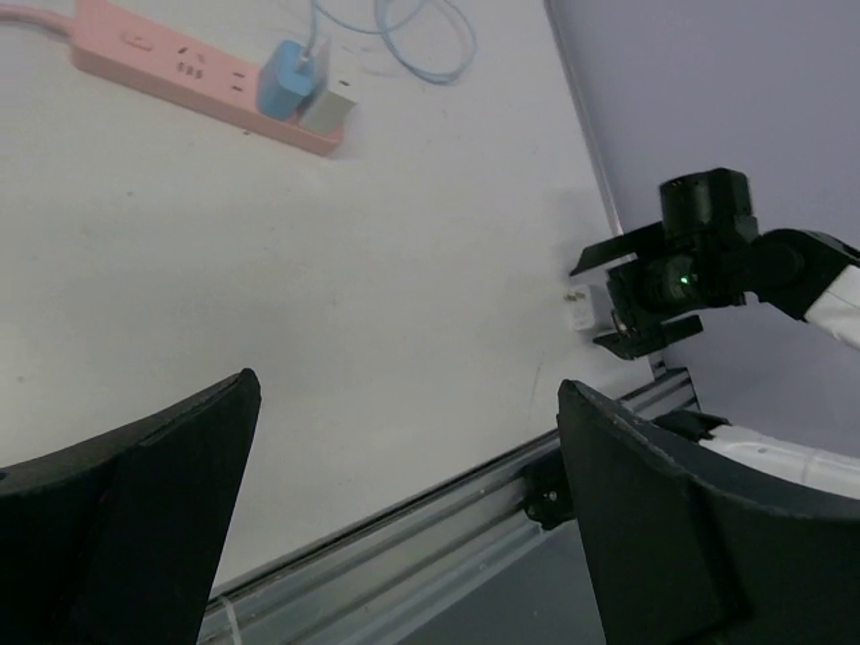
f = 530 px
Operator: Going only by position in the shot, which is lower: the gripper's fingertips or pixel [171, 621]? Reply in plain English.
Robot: In the shot, pixel [171, 621] appears lower than the gripper's fingertips.
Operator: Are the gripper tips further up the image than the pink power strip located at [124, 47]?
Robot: No.
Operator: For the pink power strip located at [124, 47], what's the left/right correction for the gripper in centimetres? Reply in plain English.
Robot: For the fingers to line up with the pink power strip located at [124, 47], the hand should shift 21.0 centimetres to the left.
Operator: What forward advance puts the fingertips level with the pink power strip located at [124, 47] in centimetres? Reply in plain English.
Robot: Moving straight along its axis, the tool tip reaches the level of the pink power strip located at [124, 47] after 29.7 centimetres.
